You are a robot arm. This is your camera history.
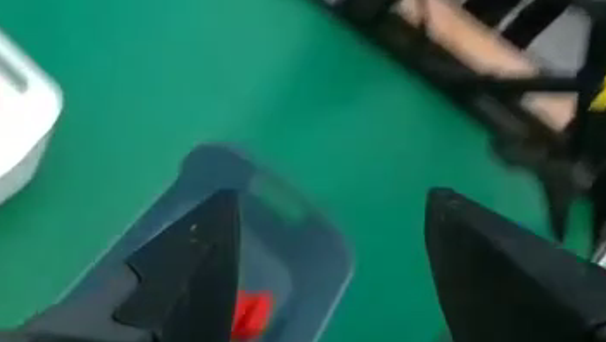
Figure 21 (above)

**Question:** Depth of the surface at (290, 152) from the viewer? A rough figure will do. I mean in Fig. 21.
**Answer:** 52 cm

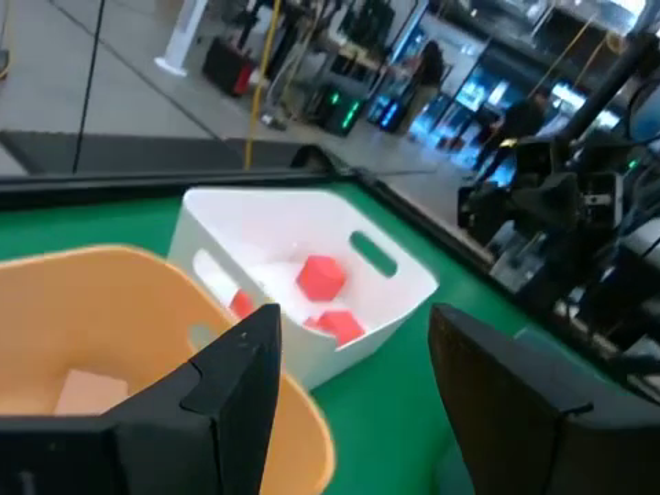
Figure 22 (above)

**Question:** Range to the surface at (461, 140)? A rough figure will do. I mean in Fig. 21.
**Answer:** 64 cm

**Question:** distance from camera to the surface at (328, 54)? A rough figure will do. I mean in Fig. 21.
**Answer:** 61 cm

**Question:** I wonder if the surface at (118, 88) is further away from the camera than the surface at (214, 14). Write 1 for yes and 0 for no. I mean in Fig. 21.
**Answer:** 0

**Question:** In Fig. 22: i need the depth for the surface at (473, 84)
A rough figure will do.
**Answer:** 501 cm

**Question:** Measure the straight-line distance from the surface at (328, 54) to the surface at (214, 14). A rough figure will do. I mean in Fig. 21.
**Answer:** 13 cm

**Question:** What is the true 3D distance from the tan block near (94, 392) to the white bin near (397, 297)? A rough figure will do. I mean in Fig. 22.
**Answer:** 26 cm

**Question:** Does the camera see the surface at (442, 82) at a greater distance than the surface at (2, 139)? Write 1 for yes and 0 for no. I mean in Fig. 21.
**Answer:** 1

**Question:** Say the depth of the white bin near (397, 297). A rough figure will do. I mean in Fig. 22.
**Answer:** 40 cm

